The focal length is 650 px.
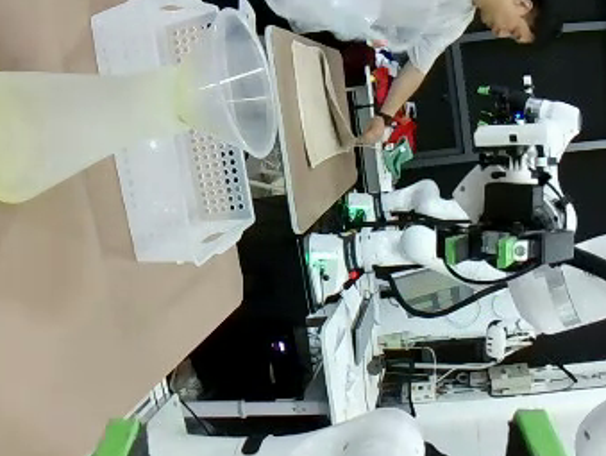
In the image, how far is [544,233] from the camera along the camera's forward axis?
57.2cm

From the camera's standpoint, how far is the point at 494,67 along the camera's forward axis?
4708mm

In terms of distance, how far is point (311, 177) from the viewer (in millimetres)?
2057

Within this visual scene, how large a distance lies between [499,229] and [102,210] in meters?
0.39

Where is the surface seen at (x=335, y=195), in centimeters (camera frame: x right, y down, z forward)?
(11.6, -11.7, 234.0)

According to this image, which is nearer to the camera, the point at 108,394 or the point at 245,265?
the point at 108,394

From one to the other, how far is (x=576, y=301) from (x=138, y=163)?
51.2 centimetres

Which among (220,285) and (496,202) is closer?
(496,202)

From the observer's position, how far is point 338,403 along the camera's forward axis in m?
1.99

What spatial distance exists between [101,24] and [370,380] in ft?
7.01

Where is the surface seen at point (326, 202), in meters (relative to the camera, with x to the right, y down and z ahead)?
(0.079, -0.086, 2.209)

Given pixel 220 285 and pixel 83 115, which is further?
pixel 220 285

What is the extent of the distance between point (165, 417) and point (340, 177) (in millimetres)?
1652

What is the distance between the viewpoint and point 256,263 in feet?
6.67

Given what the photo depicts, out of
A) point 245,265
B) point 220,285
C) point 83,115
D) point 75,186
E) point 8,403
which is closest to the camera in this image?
point 83,115

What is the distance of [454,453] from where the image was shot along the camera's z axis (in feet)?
13.40

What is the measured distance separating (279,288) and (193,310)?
47.81 inches

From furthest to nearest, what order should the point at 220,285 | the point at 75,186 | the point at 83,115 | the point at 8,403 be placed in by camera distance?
1. the point at 220,285
2. the point at 75,186
3. the point at 8,403
4. the point at 83,115

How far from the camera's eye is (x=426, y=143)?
487.0 centimetres

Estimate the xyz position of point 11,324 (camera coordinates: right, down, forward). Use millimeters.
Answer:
(-229, 74, 469)

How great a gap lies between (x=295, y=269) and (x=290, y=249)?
0.06 meters

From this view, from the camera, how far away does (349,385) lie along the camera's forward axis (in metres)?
2.15

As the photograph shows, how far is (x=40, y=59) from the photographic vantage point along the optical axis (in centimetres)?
53.8
